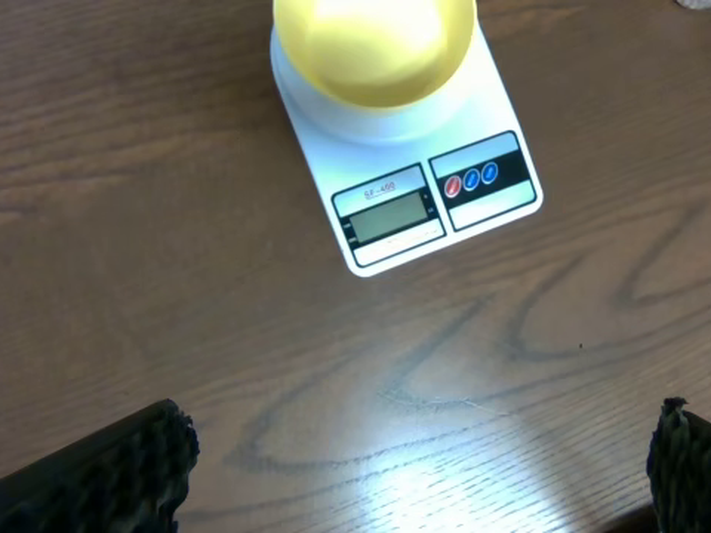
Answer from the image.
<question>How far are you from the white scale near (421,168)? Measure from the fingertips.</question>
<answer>10.5 inches</answer>
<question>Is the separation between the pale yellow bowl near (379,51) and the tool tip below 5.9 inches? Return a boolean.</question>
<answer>false</answer>
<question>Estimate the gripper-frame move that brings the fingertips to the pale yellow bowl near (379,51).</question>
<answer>1.3 inches left, 2.4 inches up, 11.1 inches forward</answer>
